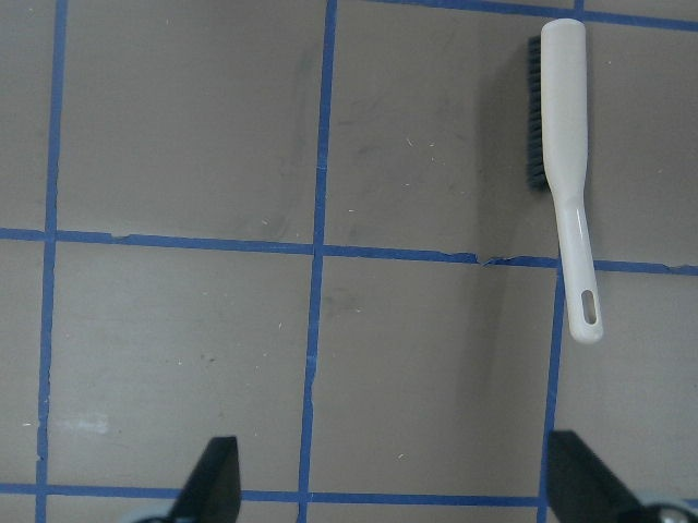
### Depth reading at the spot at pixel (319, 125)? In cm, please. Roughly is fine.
47 centimetres

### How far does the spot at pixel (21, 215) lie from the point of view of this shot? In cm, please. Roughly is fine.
46 centimetres

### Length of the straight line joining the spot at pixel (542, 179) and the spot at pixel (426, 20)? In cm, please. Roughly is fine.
18 centimetres

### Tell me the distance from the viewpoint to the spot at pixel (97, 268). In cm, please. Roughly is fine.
47 centimetres

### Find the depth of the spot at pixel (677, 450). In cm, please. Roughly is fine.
51 centimetres

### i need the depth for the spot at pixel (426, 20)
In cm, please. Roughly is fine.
47 centimetres

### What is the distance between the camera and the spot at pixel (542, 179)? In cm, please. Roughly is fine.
47 centimetres

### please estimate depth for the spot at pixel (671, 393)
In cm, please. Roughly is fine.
51 centimetres

